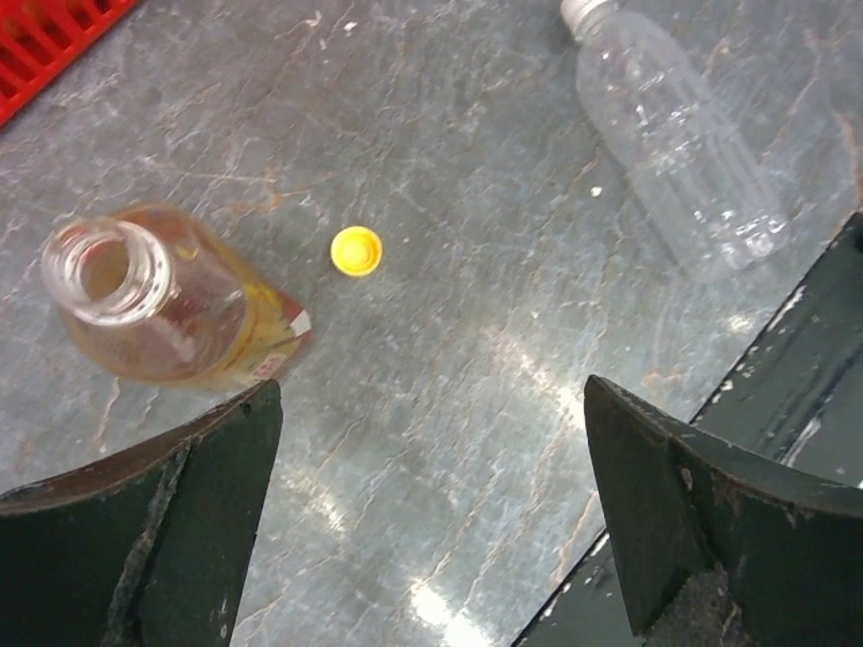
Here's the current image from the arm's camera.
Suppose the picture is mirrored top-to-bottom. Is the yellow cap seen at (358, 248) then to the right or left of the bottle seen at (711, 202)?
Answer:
Left
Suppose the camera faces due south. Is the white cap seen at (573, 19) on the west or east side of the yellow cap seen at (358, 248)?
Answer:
West
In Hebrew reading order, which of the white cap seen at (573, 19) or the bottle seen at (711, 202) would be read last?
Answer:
The white cap
